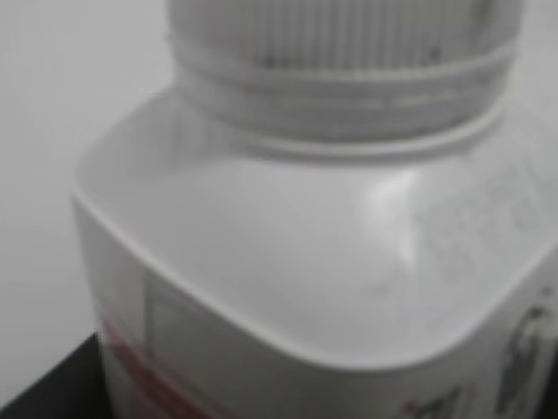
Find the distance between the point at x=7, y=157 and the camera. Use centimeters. 32.4 centimeters
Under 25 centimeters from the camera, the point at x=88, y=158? no
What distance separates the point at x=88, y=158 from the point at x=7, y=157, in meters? 0.045 meters
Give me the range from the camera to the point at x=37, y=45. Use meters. 0.429 meters
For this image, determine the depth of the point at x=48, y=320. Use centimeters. 24.0 centimeters
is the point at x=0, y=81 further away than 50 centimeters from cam no
